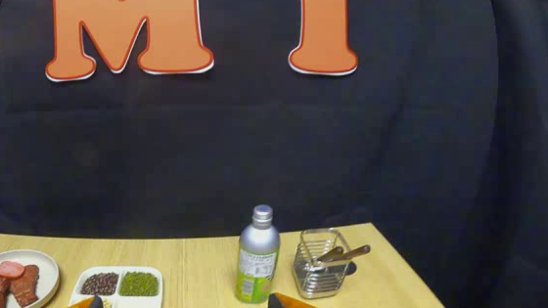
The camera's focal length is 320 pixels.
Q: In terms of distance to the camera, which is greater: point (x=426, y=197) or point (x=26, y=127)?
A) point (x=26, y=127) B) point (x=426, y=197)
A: B
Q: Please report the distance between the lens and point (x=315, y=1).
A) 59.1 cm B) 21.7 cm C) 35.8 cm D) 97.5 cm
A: A
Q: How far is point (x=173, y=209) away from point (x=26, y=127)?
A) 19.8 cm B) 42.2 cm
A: B
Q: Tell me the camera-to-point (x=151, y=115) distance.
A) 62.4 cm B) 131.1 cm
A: A
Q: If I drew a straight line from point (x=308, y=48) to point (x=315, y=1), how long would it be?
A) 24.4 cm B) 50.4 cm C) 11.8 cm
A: C
